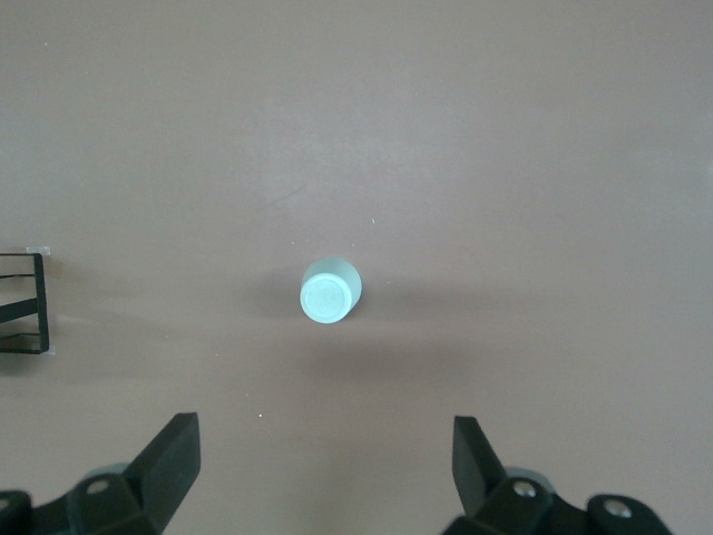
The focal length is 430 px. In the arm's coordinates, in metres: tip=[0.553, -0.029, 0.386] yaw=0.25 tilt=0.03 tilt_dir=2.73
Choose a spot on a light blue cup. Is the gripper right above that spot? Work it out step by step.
Light blue cup: pixel (330, 294)
Where the gripper would land: (353, 293)
Gap right in the image ≈ -0.024 m
Gap up in the image ≈ 0.001 m
Image right, in the arm's axes = (cos(yaw), sin(yaw)) = (cos(0.25), sin(0.25)) = (0.969, 0.247)
Image up, in the arm's axes = (-sin(yaw), cos(yaw)) = (-0.247, 0.969)
Move = gap right · image right + gap up · image up = -0.024 · (0.969, 0.247) + 0.001 · (-0.247, 0.969) = (-0.024, -0.005) m
New position = tip + move = (0.553, -0.029) + (-0.024, -0.005) = (0.529, -0.034) m
Length of the move = √((-0.024)² + (-0.005)²) = 0.025 m
Lined up (within 0.02 m)? 0.025 ≥ 0.02, so no
